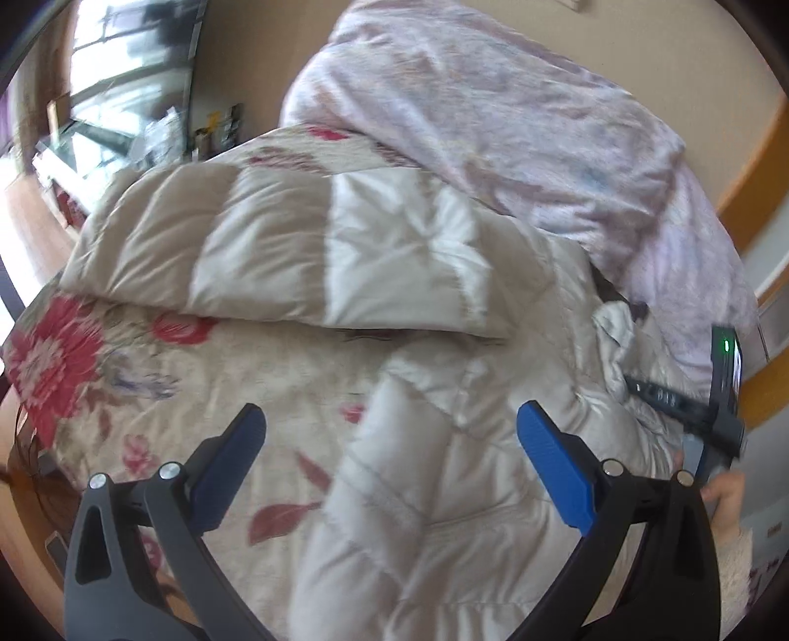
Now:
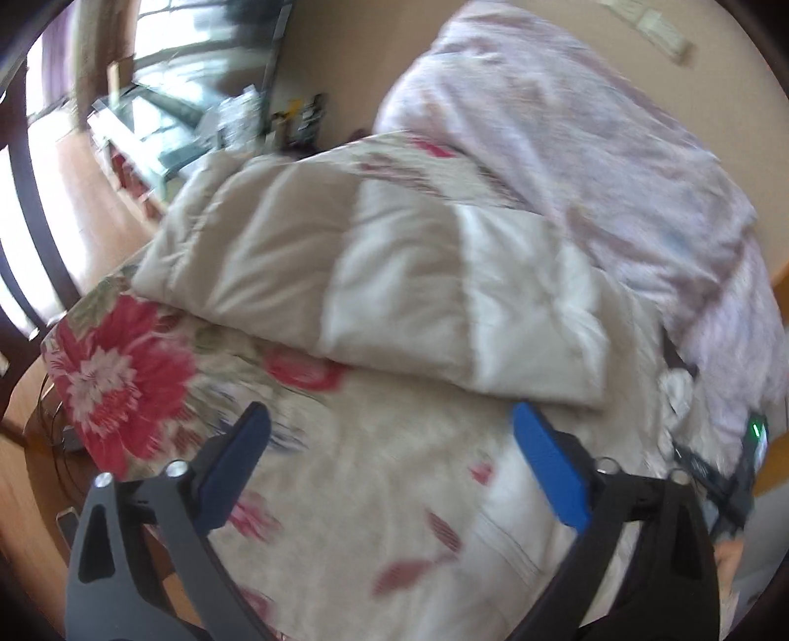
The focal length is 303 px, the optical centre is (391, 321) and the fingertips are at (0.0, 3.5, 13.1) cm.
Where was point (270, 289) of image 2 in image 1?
[149, 266]
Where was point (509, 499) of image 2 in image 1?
[374, 435]
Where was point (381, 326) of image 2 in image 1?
[231, 280]
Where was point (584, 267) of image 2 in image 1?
[460, 204]
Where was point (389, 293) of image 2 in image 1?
[242, 253]
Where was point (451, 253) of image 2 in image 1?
[313, 213]
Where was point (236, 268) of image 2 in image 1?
[127, 255]
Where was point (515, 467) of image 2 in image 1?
[381, 401]
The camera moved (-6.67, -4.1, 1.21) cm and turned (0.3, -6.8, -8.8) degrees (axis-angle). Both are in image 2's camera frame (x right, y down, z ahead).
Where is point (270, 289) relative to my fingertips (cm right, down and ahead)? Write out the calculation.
In image 1: (149, 266)
Lens distortion: too large to triangulate
Depth by eye ≈ 15.5 cm
Right of the camera ≈ -6.7 cm
Down from the camera ≈ -1.7 cm
From the fingertips = (right, down, depth) - fingertips = (-6.7, -1.7, 15.5) - (0.0, 3.5, 13.1) = (-6.7, -5.2, 2.4) cm
Is that point where the fingertips would close? no
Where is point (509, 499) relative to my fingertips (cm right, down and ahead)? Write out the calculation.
In image 1: (374, 435)
Lens distortion: too large to triangulate
Depth by eye ≈ 13.8 cm
Right of the camera ≈ 6.6 cm
Down from the camera ≈ 9.9 cm
From the fingertips = (right, down, depth) - fingertips = (6.6, 9.9, 13.8) - (0.0, 3.5, 13.1) = (6.6, 6.4, 0.7) cm
Is that point where the fingertips would close? no
